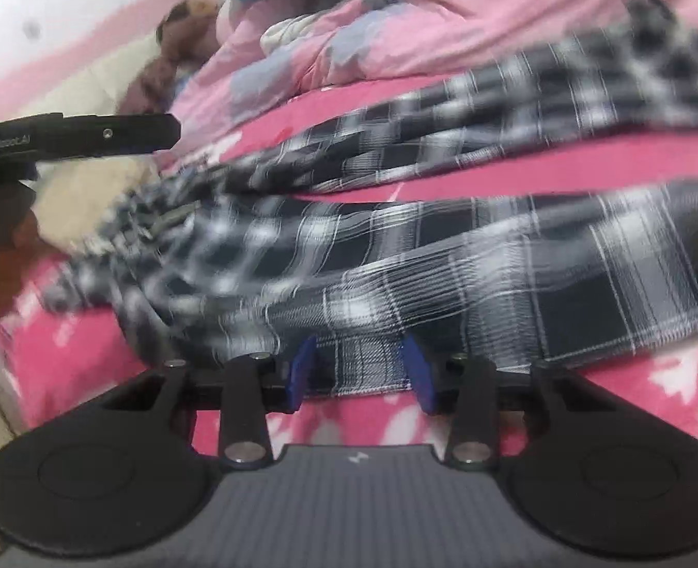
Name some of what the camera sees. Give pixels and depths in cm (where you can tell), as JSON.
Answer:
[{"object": "black-and-white plaid flannel garment", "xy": [402, 262], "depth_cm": 18.3}, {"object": "pink floral bedsheet", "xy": [687, 396]}]

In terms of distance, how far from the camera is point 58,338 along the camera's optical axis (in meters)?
0.376

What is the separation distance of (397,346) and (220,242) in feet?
0.728

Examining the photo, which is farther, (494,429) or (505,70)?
(505,70)

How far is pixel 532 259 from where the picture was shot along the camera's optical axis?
0.148 meters

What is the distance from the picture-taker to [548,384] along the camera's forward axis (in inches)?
3.24

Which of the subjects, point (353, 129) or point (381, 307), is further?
point (353, 129)

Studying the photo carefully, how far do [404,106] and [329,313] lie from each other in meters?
0.273

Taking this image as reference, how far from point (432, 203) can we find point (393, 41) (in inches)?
14.99

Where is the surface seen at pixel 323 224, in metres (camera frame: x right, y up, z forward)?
(-0.019, 0.042, 0.275)

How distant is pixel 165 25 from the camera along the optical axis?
3.437 ft

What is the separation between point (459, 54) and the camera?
381 mm

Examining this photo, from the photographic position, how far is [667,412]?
0.087 meters

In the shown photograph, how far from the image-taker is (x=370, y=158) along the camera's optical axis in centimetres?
32.2

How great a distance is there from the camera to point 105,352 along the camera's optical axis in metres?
0.300

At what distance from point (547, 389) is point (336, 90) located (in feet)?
1.995

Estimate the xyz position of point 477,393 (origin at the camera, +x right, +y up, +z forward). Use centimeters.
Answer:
(2.9, -2.5, 8.3)

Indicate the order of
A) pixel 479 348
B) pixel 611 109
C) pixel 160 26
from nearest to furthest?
1. pixel 479 348
2. pixel 611 109
3. pixel 160 26
